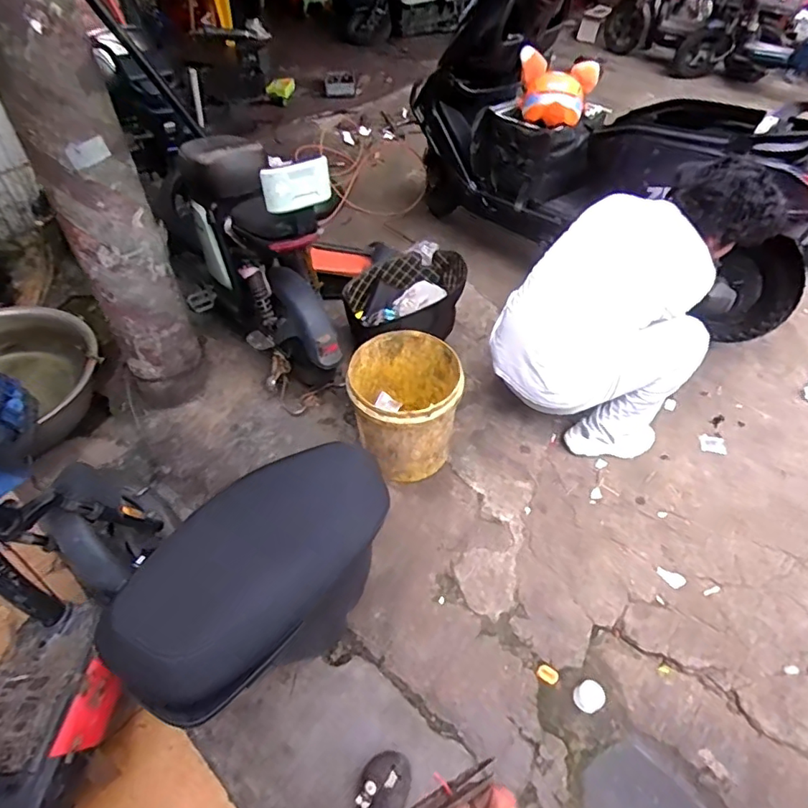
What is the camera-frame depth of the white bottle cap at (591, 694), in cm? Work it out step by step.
Edges: (588, 679), (588, 714)
True size parallel to the image plane: about 8.5 cm
Size in the image = 714 - 679 = 35 px
Focal length: about 540 px
Distance from the camera = focal length * true size / size in the image = 540 * 8.5 / 35 = 131.1 cm
